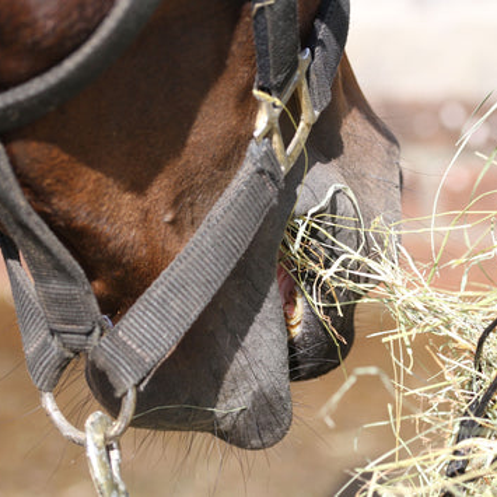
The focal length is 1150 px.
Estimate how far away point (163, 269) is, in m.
0.545
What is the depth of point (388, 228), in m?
0.641
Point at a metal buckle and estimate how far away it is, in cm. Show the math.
Position in the image: (280, 107)
Edge pixels: (283, 171), (303, 49)
Apparent span = √((303 - 283)² + (171 - 49)²) = 124 px
True span ≈ 6.0 cm
Distance = focal length × true span / apparent span = 1150 × 6.0 / 124 = 55.6 cm
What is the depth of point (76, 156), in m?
0.502
